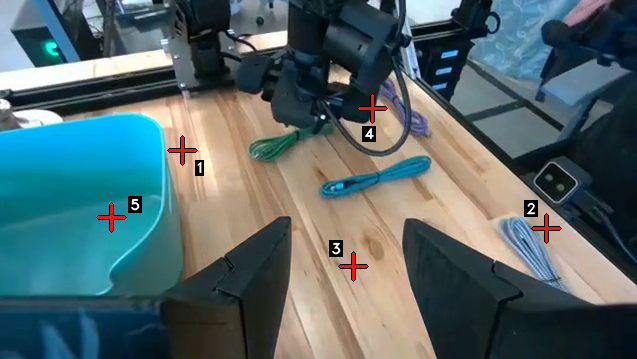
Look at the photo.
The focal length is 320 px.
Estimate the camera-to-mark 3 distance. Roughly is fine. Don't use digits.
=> Three hundred sixty-four millimetres.
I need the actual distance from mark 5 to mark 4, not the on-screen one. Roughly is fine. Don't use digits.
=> Three hundred fifty-five millimetres.
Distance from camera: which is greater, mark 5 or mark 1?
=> Mark 1.
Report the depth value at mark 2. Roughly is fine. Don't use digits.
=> Four hundred five millimetres.
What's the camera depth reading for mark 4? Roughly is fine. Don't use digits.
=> Four hundred twenty-five millimetres.
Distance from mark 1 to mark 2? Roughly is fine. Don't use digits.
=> Five hundred fourteen millimetres.
